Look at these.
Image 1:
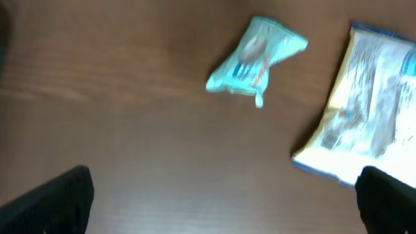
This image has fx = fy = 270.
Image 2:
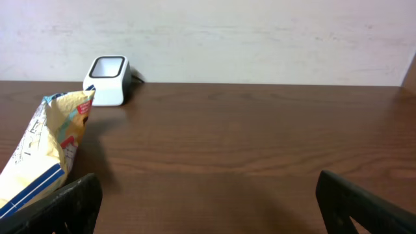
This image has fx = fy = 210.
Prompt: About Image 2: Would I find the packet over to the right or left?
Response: Left

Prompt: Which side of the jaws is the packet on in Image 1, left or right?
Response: Right

